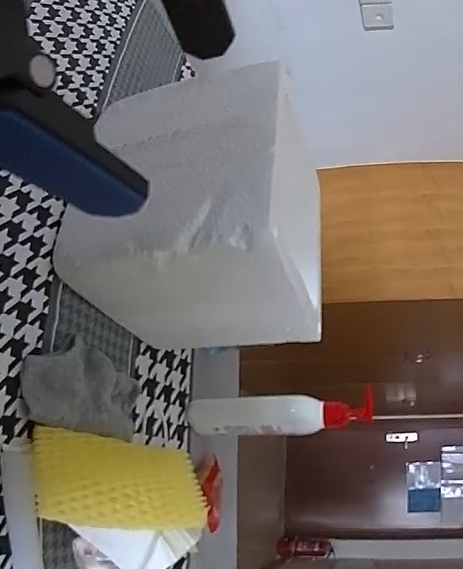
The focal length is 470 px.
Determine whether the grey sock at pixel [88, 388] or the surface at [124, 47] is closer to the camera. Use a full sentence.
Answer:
Between the grey sock at pixel [88, 388] and the surface at [124, 47], the lens is nearest to the grey sock at pixel [88, 388].
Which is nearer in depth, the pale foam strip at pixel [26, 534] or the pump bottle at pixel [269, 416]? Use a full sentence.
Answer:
Comparing how far the pale foam strip at pixel [26, 534] and the pump bottle at pixel [269, 416] are from the camera, the nearer is the pale foam strip.
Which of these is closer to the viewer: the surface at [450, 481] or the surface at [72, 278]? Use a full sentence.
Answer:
Of the surface at [450, 481] and the surface at [72, 278], the one in front from the camera's view is the surface at [72, 278].
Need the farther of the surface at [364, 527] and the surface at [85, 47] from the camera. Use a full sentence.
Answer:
Of the surface at [364, 527] and the surface at [85, 47], the one sitting further away is the surface at [364, 527].
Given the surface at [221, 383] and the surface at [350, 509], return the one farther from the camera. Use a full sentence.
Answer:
Seen from the camera, of the surface at [221, 383] and the surface at [350, 509] the further one is the surface at [350, 509].
